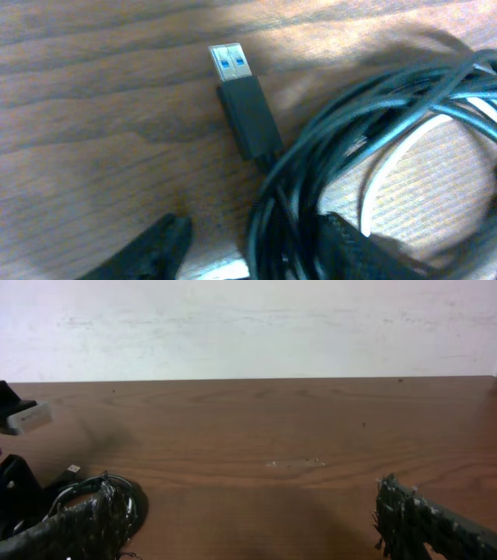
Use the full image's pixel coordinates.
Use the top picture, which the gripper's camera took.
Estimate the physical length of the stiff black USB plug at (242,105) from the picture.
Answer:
1.9 in
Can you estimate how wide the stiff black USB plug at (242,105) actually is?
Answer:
0.6 in
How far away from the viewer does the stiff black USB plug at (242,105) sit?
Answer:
3.5 in
